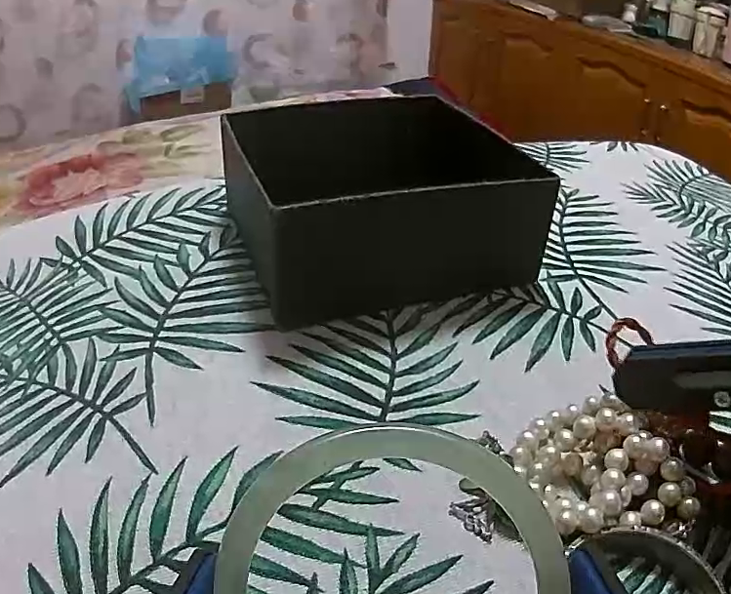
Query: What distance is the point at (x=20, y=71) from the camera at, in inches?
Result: That's 66.0 inches.
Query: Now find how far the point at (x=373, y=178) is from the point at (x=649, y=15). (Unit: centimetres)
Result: The distance is about 176.1 centimetres.
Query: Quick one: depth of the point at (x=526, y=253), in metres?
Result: 0.269 metres.
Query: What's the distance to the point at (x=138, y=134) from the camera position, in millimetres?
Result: That's 1276 millimetres.
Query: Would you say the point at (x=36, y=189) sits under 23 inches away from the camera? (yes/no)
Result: no
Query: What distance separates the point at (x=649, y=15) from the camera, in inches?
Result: Looks like 63.6 inches.
